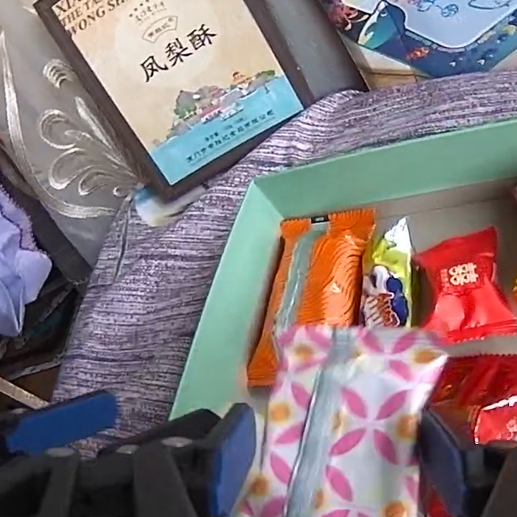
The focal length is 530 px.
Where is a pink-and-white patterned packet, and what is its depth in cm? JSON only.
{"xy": [333, 491], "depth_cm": 12.4}
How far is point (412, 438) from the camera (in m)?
0.127
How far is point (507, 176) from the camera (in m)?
0.294
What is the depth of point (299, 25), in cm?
41.4
